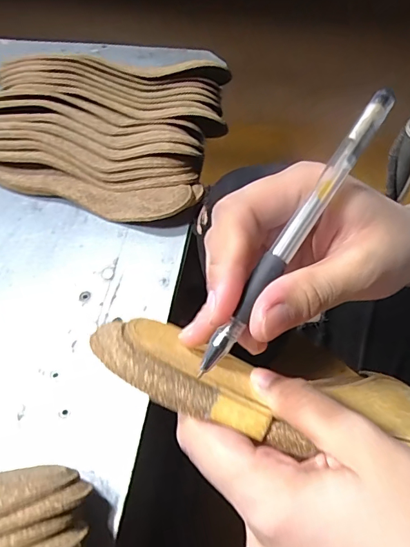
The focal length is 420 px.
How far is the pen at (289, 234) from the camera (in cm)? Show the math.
Edge pixels: (390, 89), (198, 377)
True span across the view: about 13.4 cm
Span in the image = sqrt((390 - 198)^2 + (377 - 89)^2) = 346 px
Depth = focal length * true span / span in the image = 420 * 13.4 / 346 = 16.3 cm
